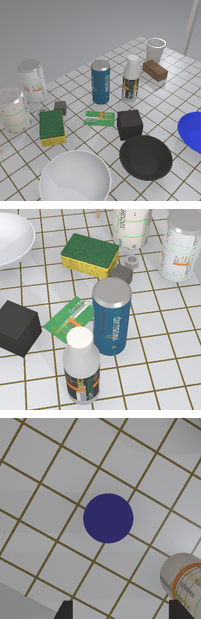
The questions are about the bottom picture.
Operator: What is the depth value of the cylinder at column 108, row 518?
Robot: 22.1 centimetres
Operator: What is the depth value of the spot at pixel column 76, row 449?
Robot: 27.2 centimetres
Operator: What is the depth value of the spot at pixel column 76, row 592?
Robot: 28.6 centimetres
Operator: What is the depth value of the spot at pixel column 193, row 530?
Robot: 28.4 centimetres
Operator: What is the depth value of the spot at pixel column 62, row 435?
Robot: 27.1 centimetres
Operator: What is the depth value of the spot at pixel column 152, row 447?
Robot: 27.4 centimetres
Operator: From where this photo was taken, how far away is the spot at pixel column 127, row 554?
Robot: 28.4 centimetres
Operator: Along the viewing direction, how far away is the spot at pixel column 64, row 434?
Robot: 27.1 centimetres
